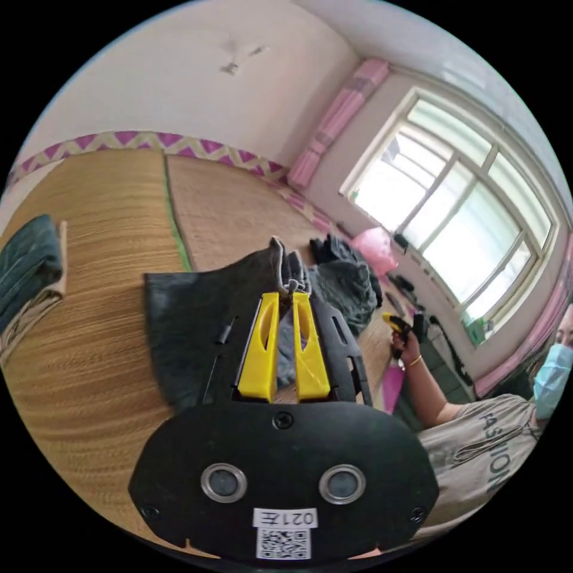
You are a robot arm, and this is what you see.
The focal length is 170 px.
* **nearer of pixel column 305, row 375 and pixel column 261, row 148:** pixel column 305, row 375
* **range to pixel column 274, row 192:** 121 cm
* **pixel column 357, row 294 z-depth:** 58 cm
* **pixel column 172, row 218 distance to camera:** 40 cm
